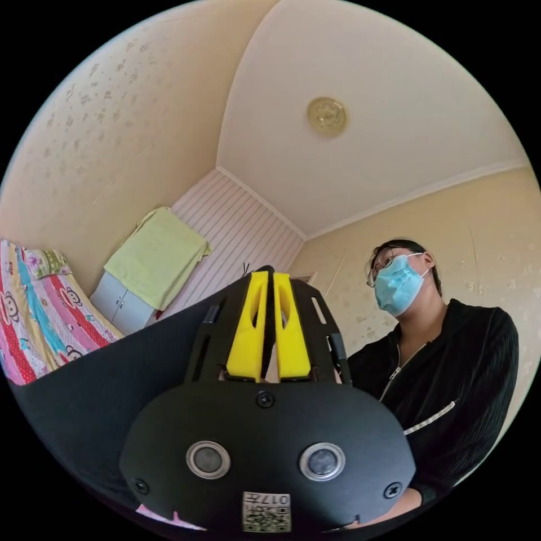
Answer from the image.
The surface at (278, 245) and the surface at (246, 237) sit about 0.61 m from each other.
Comparing the surface at (142, 321) and the surface at (259, 254), the more distant object is the surface at (259, 254).
Relative to the camera, the surface at (246, 237) is deeper than the surface at (270, 146) by 0.88 m.
The surface at (259, 254) and the surface at (206, 203) are 1.27 m apart.
